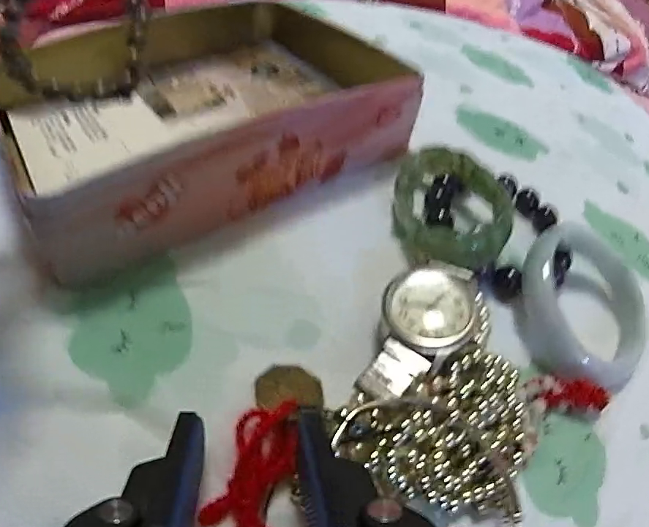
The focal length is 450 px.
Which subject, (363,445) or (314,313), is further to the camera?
(314,313)

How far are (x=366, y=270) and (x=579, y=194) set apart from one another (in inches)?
6.35

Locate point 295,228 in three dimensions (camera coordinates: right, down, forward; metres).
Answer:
(-0.012, -0.015, 0.190)

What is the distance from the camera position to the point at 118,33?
22.5 cm

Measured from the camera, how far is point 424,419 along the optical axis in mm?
128

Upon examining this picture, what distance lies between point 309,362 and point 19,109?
0.736 ft

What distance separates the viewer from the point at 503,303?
179mm

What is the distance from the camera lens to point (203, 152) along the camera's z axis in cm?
15.1

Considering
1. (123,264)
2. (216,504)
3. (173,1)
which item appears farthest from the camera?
(173,1)

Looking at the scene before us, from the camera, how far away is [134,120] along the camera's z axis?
8.86 inches

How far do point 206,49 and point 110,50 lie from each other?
6.9 cm

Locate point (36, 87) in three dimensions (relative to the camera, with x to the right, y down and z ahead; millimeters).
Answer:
(-88, -60, 113)

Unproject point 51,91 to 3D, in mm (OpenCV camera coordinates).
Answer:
(-83, -58, 116)

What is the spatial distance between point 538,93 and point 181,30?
0.276 metres

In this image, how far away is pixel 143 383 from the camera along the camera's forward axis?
0.130m

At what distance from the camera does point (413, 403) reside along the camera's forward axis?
0.132 metres

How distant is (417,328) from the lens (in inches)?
5.70

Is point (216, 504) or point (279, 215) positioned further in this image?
point (279, 215)

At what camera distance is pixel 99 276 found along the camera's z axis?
154mm

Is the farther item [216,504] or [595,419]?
[595,419]

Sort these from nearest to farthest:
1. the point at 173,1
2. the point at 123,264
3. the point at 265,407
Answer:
the point at 265,407 < the point at 123,264 < the point at 173,1

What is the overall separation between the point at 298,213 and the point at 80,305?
99 mm

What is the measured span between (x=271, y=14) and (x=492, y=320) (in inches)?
9.69
